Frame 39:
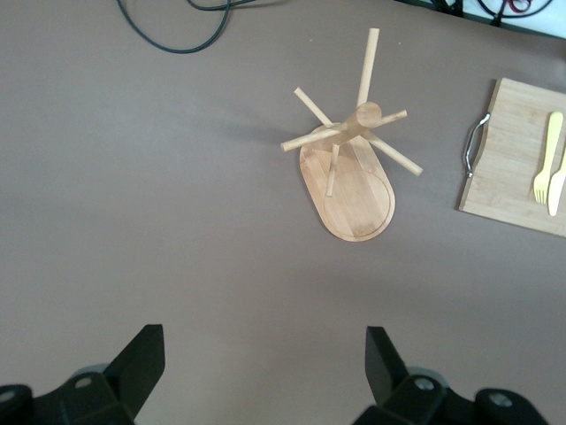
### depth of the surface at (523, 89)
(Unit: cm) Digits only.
59.1

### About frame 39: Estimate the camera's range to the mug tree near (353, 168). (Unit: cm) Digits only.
60.7

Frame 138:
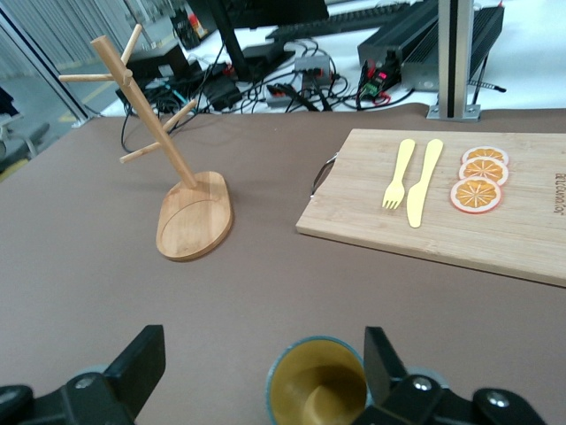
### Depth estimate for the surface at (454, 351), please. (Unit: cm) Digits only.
33.5

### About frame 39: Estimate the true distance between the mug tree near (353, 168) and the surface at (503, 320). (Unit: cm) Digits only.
41.4

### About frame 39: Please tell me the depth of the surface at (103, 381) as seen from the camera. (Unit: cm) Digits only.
10.7

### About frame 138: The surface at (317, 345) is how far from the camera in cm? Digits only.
29.0

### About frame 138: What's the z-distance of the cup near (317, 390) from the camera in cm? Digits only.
34.4

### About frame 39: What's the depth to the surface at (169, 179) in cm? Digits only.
61.6

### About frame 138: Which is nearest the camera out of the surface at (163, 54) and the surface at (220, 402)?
surface at (220, 402)

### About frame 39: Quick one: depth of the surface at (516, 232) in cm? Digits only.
63.4

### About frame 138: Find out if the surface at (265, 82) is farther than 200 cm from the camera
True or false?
false

